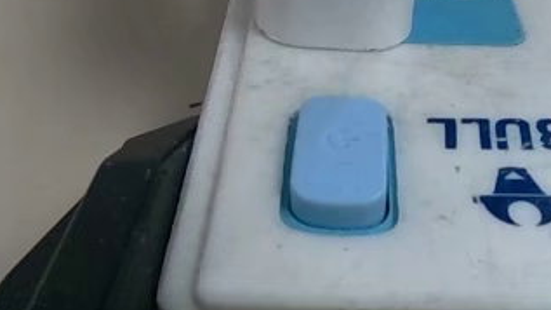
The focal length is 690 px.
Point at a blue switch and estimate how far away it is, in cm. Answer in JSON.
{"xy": [341, 147], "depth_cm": 7.9}
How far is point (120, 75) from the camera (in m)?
0.139
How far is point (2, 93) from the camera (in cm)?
13.1
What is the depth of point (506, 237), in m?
0.074
